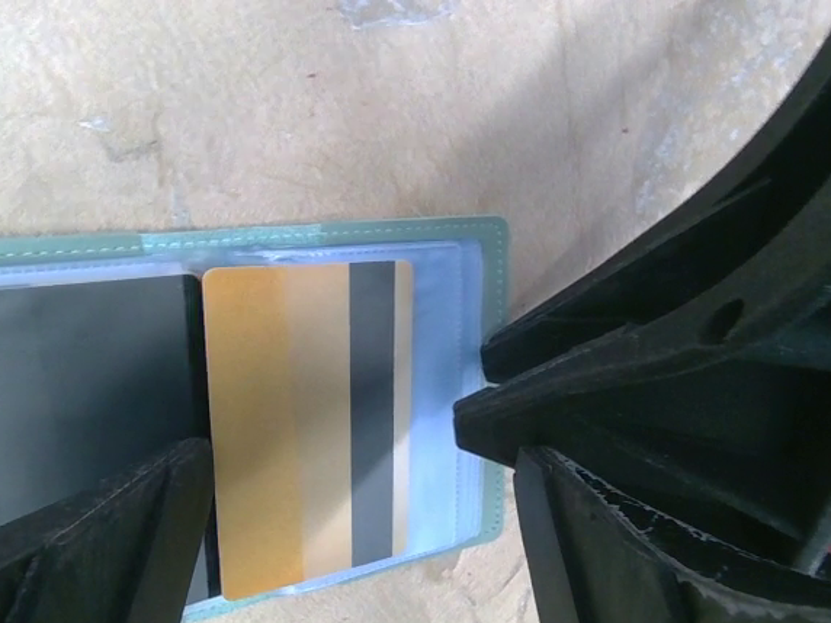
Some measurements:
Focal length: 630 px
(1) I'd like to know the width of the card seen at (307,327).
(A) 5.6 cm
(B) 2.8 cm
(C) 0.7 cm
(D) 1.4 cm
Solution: (A) 5.6 cm
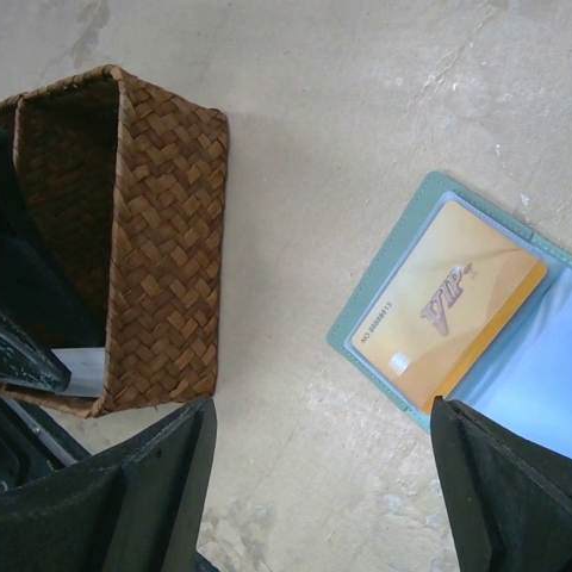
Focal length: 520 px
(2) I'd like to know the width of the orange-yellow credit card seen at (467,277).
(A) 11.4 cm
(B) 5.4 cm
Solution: (B) 5.4 cm
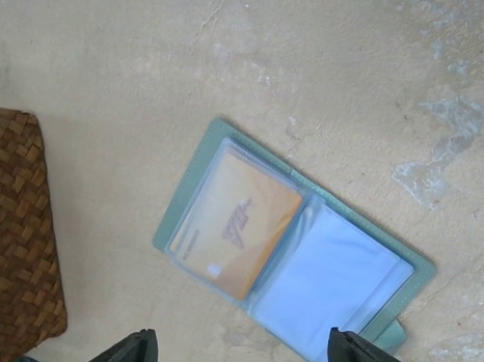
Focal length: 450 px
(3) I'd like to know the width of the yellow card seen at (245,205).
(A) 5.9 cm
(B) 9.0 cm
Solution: (A) 5.9 cm
